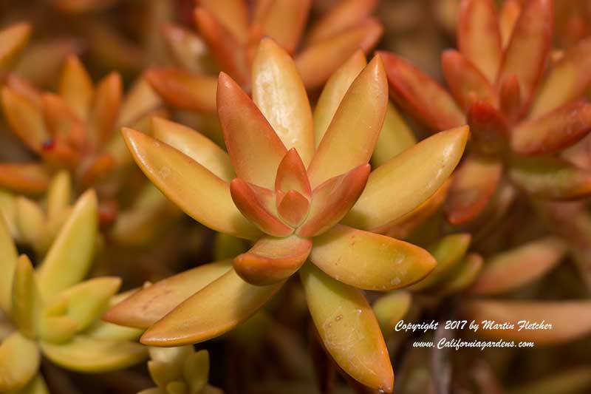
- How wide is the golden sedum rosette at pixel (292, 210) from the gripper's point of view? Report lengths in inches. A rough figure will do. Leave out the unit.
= 3
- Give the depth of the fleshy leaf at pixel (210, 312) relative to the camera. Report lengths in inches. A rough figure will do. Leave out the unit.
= 9
